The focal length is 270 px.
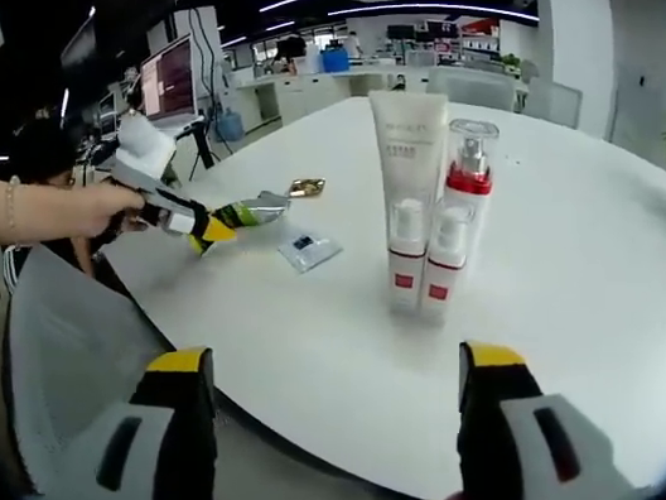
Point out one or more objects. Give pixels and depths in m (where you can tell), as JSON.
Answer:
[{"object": "tube", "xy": [406, 168], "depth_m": 0.197}, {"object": "table", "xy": [590, 269]}]

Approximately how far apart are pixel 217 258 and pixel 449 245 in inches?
11.82

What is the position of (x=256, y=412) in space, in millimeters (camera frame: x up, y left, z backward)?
(-139, 65, -189)

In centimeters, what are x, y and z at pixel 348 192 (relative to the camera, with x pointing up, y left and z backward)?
(9.4, -2.6, -42.8)

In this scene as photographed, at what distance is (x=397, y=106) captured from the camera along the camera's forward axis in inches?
6.80

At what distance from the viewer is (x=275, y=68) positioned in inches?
127.20

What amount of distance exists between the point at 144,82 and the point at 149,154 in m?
0.709

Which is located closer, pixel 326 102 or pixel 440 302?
pixel 440 302

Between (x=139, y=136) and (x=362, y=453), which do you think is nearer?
(x=362, y=453)

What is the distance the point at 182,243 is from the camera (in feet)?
1.274

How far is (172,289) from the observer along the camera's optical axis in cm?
31.0

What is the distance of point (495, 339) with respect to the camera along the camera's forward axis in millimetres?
205

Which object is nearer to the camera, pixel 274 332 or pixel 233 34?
pixel 274 332

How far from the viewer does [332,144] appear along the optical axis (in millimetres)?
611

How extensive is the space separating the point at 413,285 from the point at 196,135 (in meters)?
0.798

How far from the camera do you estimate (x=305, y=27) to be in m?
4.191

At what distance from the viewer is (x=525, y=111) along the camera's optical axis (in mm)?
1330

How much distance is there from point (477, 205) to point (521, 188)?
0.306 meters
